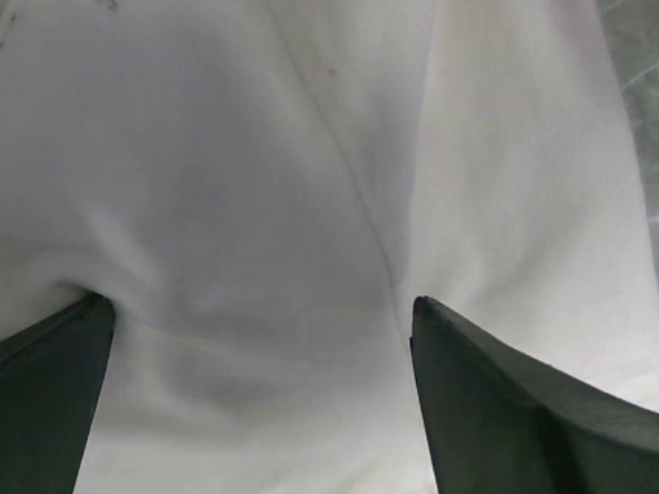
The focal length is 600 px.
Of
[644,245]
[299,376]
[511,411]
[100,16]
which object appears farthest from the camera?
[644,245]

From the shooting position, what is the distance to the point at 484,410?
97mm

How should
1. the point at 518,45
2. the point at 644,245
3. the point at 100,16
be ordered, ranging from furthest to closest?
the point at 644,245, the point at 518,45, the point at 100,16

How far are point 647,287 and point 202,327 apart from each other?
137mm

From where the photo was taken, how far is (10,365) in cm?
9.4

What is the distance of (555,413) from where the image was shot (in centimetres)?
8.2

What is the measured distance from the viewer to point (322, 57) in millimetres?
125

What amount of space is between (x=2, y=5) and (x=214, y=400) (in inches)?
4.08

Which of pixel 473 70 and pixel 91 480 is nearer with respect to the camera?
pixel 473 70

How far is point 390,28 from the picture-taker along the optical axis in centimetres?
12.7

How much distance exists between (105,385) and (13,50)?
0.082m

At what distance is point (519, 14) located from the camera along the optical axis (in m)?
0.134

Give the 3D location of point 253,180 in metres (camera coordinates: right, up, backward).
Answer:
(-0.017, 0.015, -0.133)

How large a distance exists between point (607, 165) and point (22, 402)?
0.147 metres

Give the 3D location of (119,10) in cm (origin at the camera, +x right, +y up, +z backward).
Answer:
(-4.0, 4.5, -11.0)

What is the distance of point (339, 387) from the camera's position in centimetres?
16.4

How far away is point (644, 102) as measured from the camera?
0.159 m

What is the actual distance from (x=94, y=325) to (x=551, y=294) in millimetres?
123

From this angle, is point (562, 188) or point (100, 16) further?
point (562, 188)

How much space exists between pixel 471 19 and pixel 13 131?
3.90 inches

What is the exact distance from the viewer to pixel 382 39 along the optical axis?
0.127 meters

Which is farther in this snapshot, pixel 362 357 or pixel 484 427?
pixel 362 357

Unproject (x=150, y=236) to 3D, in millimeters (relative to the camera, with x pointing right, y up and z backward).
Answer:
(-40, 2, -132)
